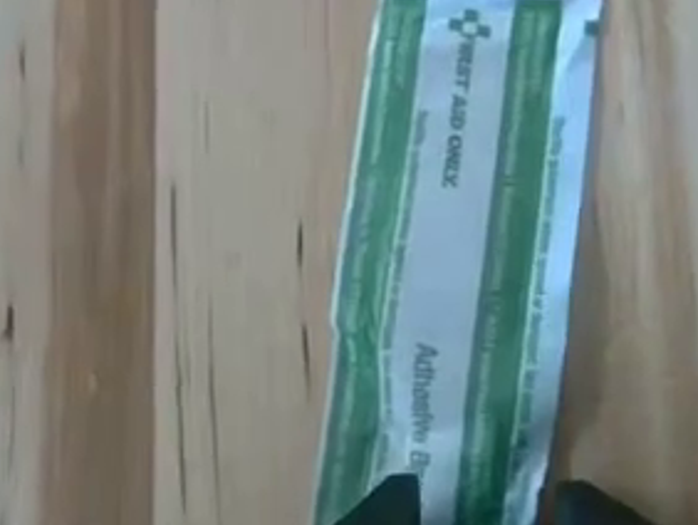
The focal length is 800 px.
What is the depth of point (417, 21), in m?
0.119
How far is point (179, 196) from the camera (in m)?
0.124
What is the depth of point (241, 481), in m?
0.119
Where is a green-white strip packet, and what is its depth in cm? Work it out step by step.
Pixel: (461, 206)
Edges: (339, 264), (568, 289)
Apparent size = sqrt((568 - 339)^2 + (289 - 264)^2) = 230 px
True size: about 3.3 cm
Distance = focal length * true size / apparent size = 800 * 3.3 / 230 = 11.5 cm
